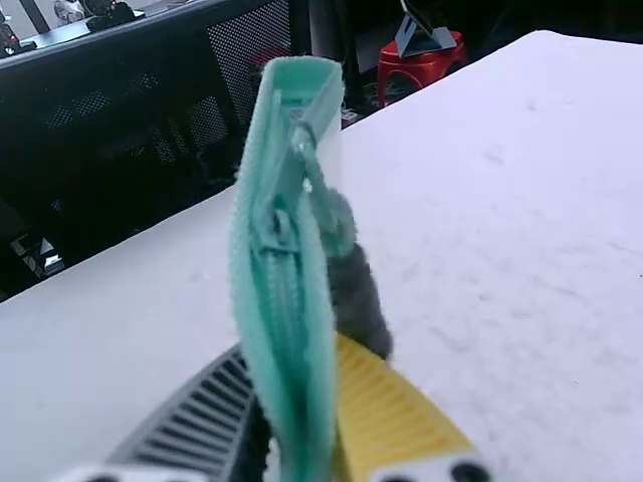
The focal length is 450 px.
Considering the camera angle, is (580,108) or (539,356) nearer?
(539,356)

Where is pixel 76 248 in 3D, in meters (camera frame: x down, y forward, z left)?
(0.007, 0.685, 0.367)

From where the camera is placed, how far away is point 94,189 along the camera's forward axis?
0.627 meters

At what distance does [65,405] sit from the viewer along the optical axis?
33.0cm

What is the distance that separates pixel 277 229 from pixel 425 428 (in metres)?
0.057

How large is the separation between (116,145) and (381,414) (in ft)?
1.940

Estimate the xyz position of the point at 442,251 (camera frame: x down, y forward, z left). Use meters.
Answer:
(0.006, 0.361, -0.097)

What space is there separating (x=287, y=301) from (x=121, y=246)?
411 millimetres

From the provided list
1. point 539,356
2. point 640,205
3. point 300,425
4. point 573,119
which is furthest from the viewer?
point 573,119

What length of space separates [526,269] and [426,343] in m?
0.096

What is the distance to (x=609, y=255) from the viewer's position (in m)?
0.320

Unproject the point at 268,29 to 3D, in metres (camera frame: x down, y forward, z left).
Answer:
(-0.292, 0.620, 0.071)

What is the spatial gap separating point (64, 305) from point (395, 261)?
30.3 cm

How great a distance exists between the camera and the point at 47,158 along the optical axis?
0.555 m

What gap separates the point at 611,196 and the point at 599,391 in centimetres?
18.1

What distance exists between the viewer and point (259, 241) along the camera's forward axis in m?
0.112

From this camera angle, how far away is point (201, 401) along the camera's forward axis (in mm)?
105

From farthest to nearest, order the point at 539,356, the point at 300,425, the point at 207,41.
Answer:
1. the point at 207,41
2. the point at 539,356
3. the point at 300,425

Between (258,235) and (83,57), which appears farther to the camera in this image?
(83,57)

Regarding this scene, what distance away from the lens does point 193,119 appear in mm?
631

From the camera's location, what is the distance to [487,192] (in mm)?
402

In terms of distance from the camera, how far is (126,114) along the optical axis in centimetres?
56.7
